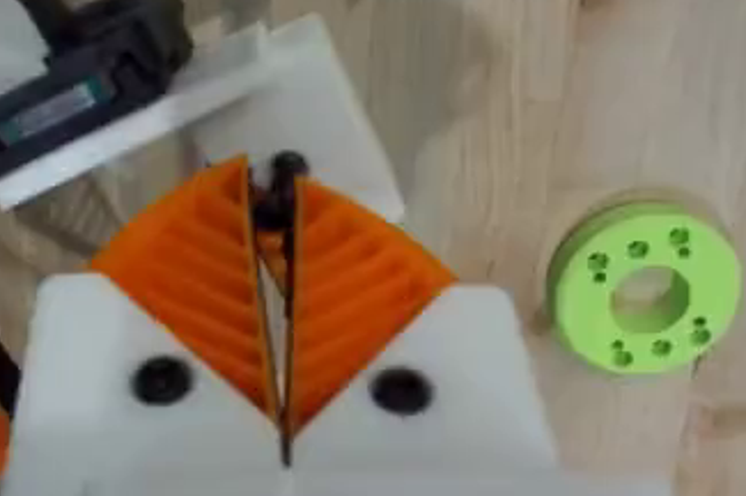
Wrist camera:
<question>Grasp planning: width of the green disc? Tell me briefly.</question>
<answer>Maybe 8.9 centimetres.</answer>
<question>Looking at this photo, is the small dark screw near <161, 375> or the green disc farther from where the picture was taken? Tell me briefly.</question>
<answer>The green disc, I'd say.</answer>
